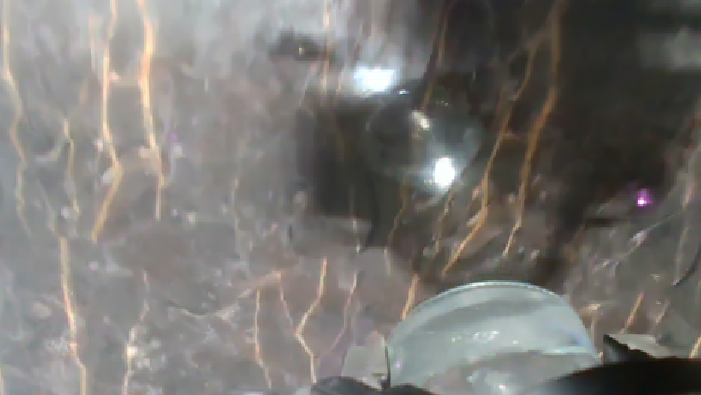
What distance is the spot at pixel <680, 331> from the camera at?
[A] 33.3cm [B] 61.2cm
[A]
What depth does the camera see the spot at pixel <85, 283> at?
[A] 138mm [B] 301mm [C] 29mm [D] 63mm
[B]
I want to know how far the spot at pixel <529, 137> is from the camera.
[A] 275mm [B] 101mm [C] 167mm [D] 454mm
[A]
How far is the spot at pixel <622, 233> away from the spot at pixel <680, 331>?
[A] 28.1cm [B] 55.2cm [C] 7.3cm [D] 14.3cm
[C]
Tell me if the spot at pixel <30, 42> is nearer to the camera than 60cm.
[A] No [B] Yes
[B]
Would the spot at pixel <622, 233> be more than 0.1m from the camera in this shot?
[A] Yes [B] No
[A]
